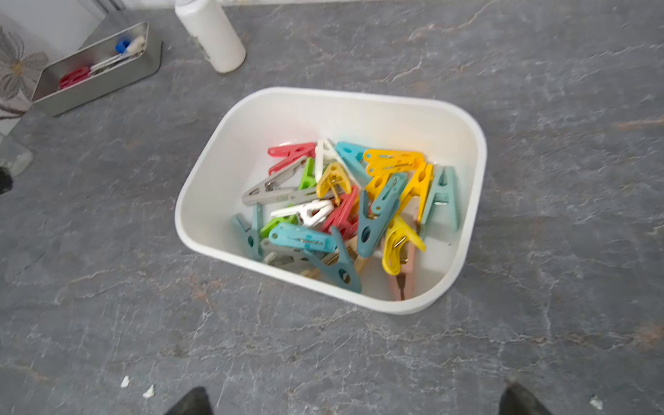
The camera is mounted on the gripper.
the pegs @ x=325, y=207 depth (from camera) (meters): 0.30
closer to camera (the spot at pixel x=200, y=20 vs the spot at pixel x=573, y=97): spot at pixel x=573, y=97
viewer distance to the box @ x=238, y=140 (meters): 0.34
the spot at pixel x=529, y=9 depth from viewpoint (meters): 0.37
